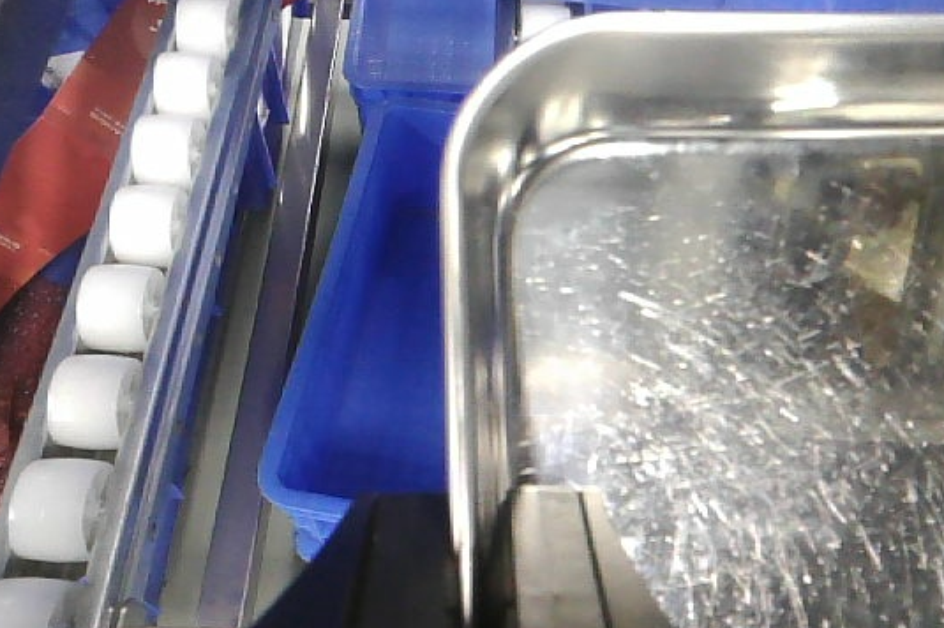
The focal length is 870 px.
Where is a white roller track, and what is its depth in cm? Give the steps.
Position in the image: (112, 318)
Opposite edges: (115, 351), (123, 265)
Size in pixels = sqrt((123 - 115)^2 + (351 - 265)^2) = 86 px
Actual size ≈ 3.1 cm
Depth = focal length * actual size / size in pixels = 870 * 3.1 / 86 = 31.4 cm
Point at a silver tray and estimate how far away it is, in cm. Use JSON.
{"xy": [768, 404], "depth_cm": 15.0}
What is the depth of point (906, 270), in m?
0.162
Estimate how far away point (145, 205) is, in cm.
32.3
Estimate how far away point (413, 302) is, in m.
0.801
